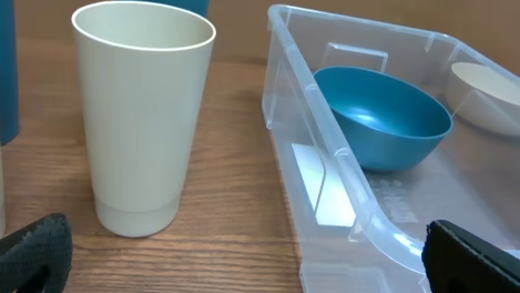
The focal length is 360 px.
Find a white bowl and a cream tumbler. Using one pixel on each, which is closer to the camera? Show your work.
White bowl: pixel (489, 101), depth ~ 42.0 cm
Cream tumbler: pixel (134, 180), depth ~ 24.9 cm
Depths: 24.9 < 42.0
Closer: cream tumbler
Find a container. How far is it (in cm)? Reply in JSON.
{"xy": [511, 185], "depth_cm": 37.8}
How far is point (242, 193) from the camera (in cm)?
35.1
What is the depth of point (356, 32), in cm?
48.9
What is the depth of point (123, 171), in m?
0.244
